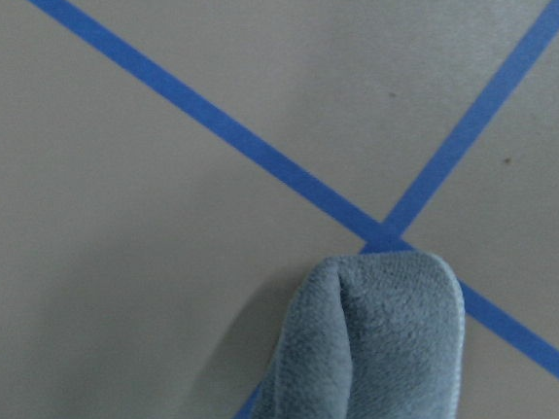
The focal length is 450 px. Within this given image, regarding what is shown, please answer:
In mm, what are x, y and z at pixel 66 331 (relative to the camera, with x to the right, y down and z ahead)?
(-100, 57, 209)

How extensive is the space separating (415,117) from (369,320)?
0.281ft

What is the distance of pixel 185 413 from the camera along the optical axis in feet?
0.685

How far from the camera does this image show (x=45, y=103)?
0.653 feet

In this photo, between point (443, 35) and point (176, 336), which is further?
point (176, 336)

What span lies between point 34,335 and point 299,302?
0.131 m

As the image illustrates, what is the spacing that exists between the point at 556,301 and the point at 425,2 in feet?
0.450

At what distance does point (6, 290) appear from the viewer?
0.685 feet

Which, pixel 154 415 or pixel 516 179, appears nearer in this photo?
pixel 516 179

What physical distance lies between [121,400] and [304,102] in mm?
161

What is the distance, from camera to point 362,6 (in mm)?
186

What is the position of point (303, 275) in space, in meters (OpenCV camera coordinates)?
(0.011, 0.029, 0.199)

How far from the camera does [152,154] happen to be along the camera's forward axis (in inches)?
7.79

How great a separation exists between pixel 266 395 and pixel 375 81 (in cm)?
13.5

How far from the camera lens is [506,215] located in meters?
0.190

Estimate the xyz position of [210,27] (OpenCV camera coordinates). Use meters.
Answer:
(-0.029, -0.077, 0.191)

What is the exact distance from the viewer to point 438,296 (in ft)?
0.573

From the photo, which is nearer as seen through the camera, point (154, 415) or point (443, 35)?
point (443, 35)

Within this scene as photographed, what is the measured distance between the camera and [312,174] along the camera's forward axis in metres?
0.194

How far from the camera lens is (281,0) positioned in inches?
7.40

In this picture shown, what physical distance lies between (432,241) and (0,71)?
205 mm
